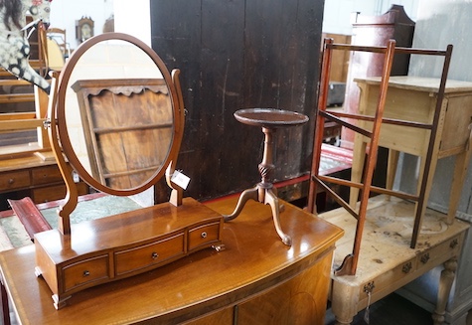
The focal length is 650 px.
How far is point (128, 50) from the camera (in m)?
2.014
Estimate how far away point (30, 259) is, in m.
1.935
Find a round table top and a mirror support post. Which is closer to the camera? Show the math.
Round table top: at (269, 117), depth ≈ 216.7 cm
Mirror support post: at (62, 163), depth ≈ 182.7 cm
Comparison: 182.7 < 216.7
Answer: mirror support post
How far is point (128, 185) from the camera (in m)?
2.016
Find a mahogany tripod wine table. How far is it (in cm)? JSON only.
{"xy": [266, 164], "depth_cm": 215.0}
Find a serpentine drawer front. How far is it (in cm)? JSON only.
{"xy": [122, 245], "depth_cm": 182.2}
